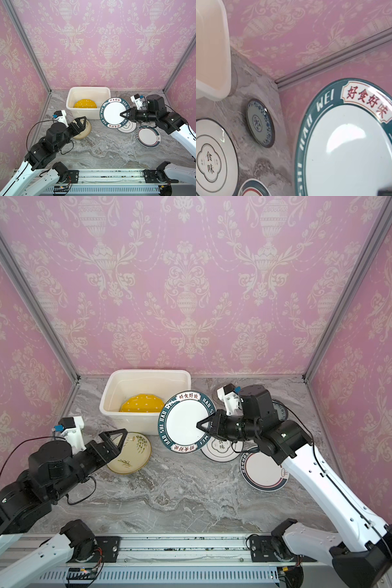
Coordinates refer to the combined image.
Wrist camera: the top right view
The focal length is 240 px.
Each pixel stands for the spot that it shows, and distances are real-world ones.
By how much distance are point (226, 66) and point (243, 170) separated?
1.104ft

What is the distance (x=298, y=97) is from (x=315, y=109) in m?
0.82

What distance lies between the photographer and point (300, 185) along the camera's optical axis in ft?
0.69

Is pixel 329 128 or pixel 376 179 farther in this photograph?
pixel 376 179

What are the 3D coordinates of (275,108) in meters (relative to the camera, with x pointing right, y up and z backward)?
(-0.076, -0.039, -0.932)

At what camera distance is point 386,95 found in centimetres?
29.7

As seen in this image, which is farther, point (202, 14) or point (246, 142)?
point (246, 142)

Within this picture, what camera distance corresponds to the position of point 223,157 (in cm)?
56.1

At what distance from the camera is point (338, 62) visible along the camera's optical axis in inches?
39.52

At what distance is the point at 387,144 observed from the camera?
30.6 centimetres

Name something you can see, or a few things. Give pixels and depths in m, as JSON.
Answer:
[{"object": "blue-patterned dish", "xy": [259, 123], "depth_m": 0.780}]

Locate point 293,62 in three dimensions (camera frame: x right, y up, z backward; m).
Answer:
(-0.010, 0.131, -0.996)

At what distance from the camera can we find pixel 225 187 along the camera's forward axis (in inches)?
20.72

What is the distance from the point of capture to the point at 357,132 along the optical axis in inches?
11.18

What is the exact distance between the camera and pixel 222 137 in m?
0.57

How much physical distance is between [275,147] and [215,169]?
0.33 meters

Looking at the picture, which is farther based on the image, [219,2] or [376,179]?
[219,2]

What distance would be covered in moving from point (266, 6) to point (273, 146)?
0.42 meters
